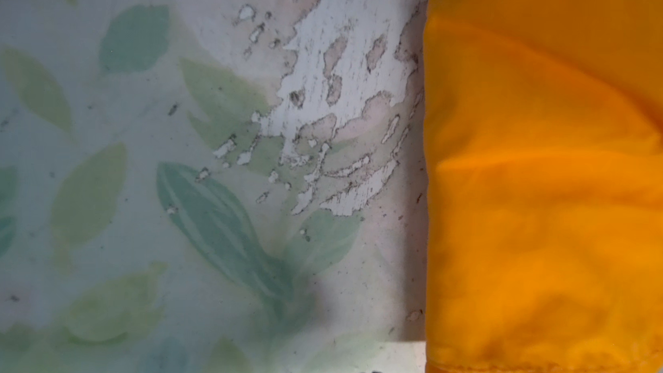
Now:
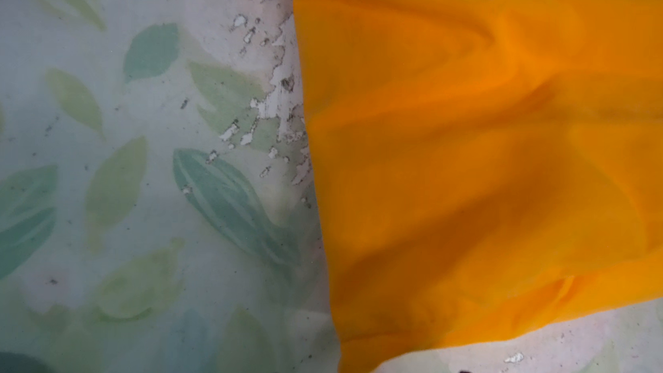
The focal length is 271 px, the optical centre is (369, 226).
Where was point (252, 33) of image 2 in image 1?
[261, 30]
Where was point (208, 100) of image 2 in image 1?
[202, 108]
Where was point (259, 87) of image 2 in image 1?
[264, 99]
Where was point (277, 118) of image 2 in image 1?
[282, 137]
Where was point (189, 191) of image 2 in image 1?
[174, 212]
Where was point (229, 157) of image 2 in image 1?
[223, 178]
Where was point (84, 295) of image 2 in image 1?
[51, 314]
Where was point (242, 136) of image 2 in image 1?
[239, 155]
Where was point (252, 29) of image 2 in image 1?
[260, 26]
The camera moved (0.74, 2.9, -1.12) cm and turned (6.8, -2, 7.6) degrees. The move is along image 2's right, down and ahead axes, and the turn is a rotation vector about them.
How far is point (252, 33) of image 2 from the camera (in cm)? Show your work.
In image 1: (261, 30)
Lens distortion: small, but non-square pixels can throw off triangulation
Estimated depth ≈ 11.3 cm
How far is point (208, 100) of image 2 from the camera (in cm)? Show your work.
In image 1: (202, 108)
Lens distortion: small, but non-square pixels can throw off triangulation
Estimated depth ≈ 11.0 cm
